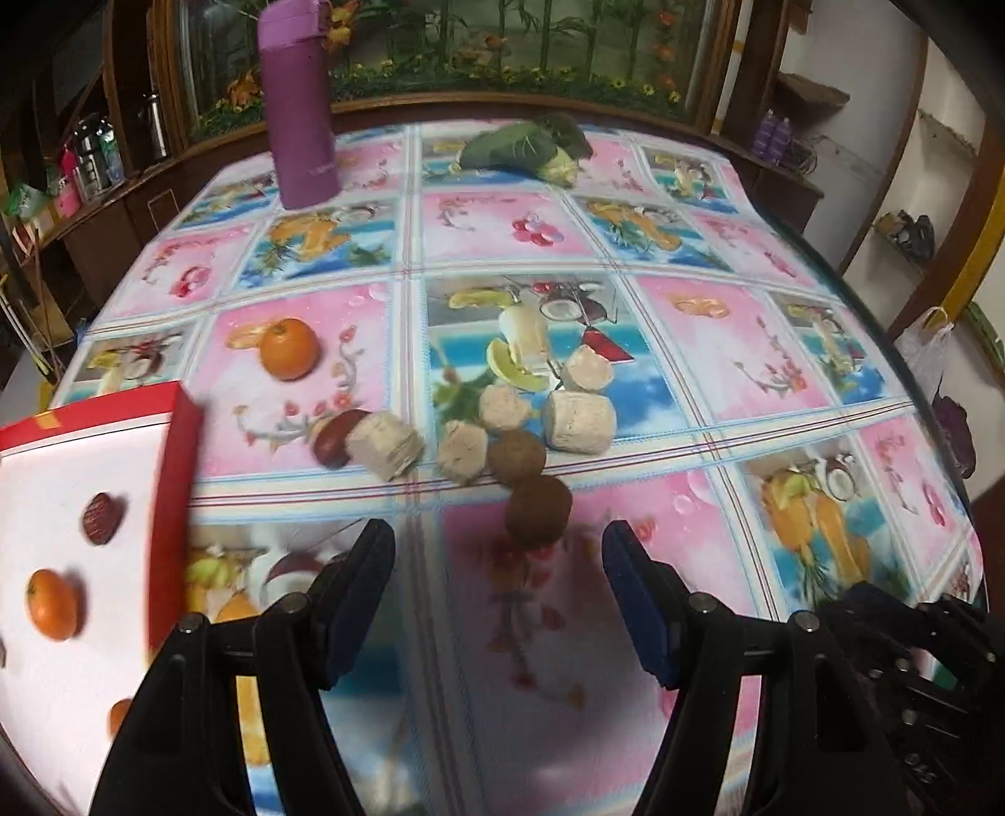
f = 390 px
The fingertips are 1.6 cm off the table.
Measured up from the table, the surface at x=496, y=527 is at 0.0 cm.
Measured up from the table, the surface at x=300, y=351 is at 1.7 cm.
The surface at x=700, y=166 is 3.1 cm above the table.
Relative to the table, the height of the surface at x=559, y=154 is 3.6 cm.
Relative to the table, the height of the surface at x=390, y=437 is 2.1 cm.
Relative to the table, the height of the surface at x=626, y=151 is 2.8 cm.
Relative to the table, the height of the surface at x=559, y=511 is 1.9 cm.
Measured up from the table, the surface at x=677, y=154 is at 3.7 cm.
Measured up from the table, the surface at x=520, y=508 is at 1.8 cm.
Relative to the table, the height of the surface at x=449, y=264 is 0.0 cm.
